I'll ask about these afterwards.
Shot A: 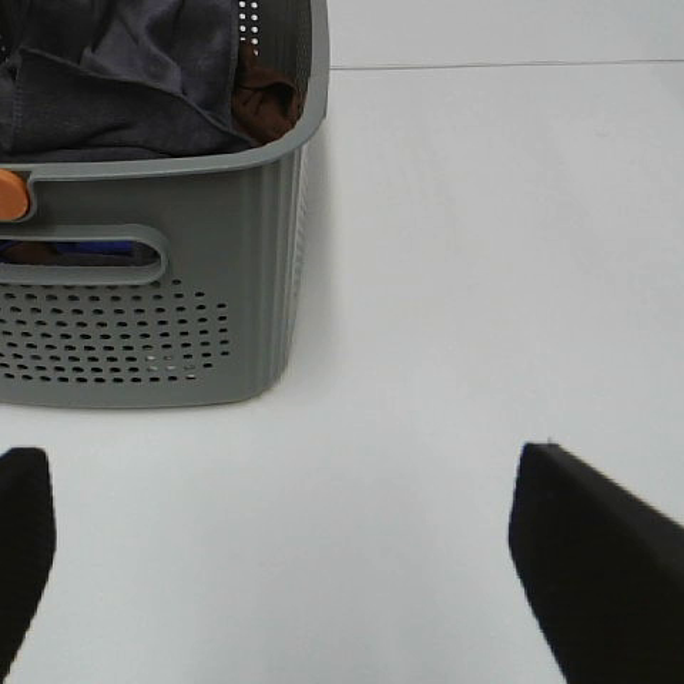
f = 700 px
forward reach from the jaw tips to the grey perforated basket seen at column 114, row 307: 23 cm
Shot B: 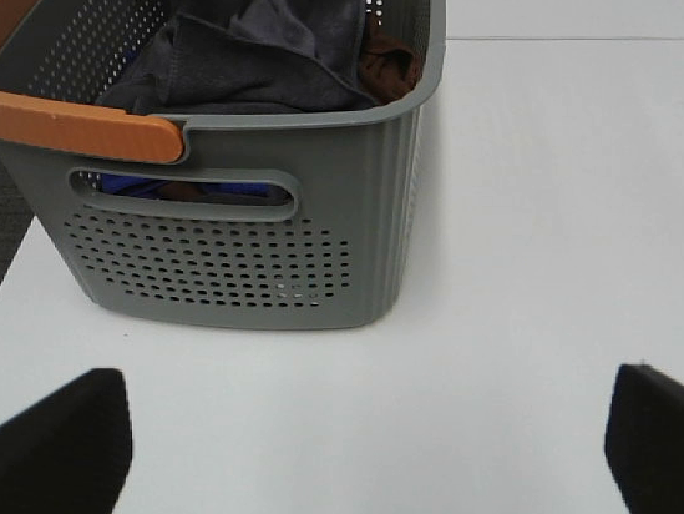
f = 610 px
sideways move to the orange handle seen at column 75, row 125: Left: 13 cm
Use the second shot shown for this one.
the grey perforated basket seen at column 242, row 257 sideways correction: Left: 7 cm
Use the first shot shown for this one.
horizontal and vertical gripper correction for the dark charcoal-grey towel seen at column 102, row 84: Left: 11 cm; up: 5 cm
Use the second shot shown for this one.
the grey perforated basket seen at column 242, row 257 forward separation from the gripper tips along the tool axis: 24 cm
